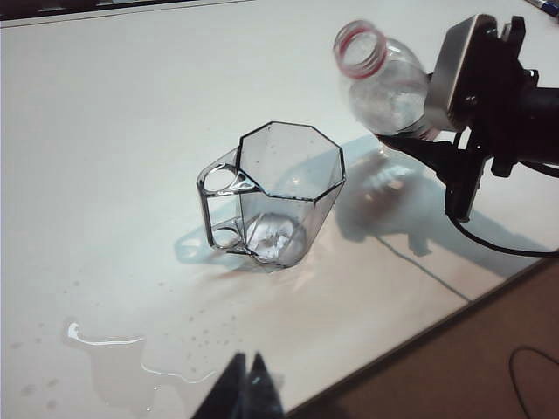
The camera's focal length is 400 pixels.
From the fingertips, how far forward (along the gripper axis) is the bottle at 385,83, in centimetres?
23.0cm

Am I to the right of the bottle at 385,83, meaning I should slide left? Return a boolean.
false

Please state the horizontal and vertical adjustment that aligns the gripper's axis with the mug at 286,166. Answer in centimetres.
right: 0.6cm, down: 4.5cm

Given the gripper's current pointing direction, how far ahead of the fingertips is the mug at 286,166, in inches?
9.3in

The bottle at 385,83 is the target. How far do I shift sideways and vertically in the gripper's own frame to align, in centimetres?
right: 7.8cm, up: 2.1cm

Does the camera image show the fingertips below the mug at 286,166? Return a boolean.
true

